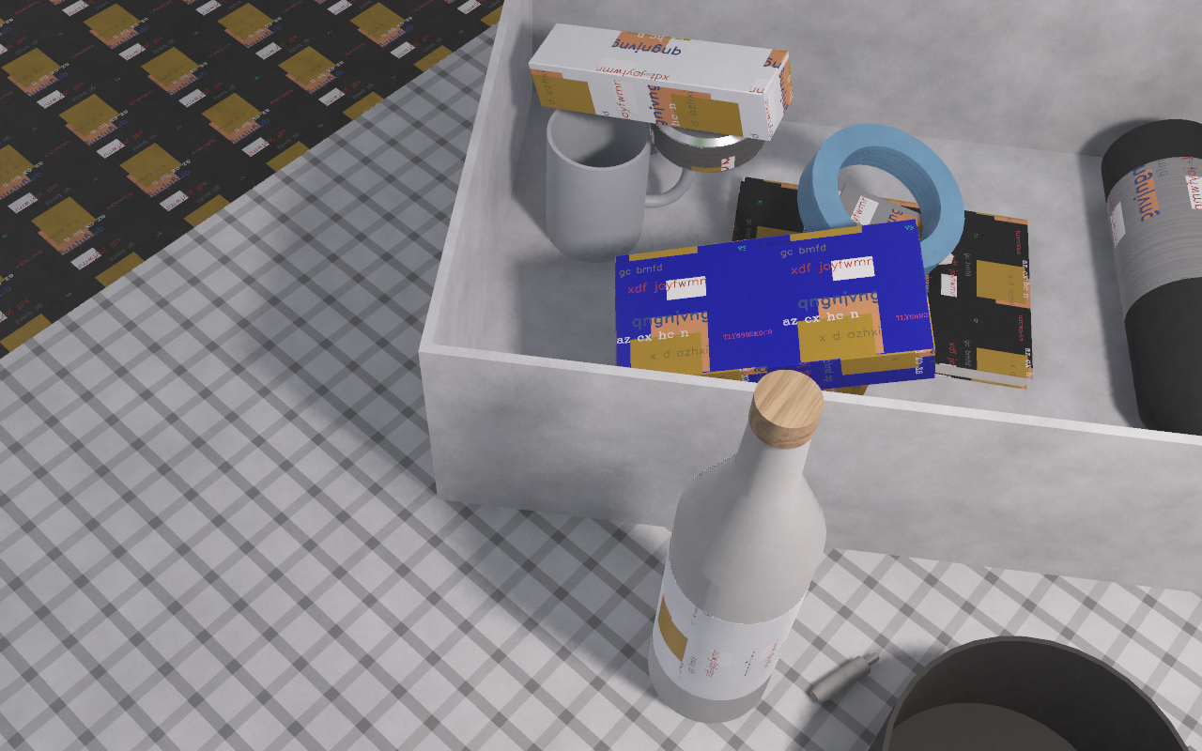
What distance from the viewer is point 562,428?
29.46 inches

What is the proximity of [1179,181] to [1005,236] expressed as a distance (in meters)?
0.128

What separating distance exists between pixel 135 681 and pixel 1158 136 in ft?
2.665

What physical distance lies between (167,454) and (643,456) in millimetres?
331

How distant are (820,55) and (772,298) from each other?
0.314 m

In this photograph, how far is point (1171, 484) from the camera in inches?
28.43

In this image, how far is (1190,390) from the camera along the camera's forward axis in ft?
2.702

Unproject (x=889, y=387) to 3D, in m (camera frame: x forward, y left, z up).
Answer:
(0.904, -0.208, -0.008)

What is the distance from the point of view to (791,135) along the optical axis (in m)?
1.044

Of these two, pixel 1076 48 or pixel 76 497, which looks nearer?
pixel 76 497

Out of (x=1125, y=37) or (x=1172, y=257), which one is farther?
(x=1125, y=37)

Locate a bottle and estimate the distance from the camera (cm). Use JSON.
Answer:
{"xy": [740, 560], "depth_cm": 59.8}

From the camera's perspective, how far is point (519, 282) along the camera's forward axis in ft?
3.096

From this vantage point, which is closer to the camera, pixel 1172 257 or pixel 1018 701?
pixel 1018 701

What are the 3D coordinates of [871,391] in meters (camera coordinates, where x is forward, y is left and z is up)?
(0.900, -0.195, -0.012)

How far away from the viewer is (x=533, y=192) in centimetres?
99.5

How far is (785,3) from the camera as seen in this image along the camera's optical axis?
37.61 inches

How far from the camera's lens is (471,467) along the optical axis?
0.799 metres
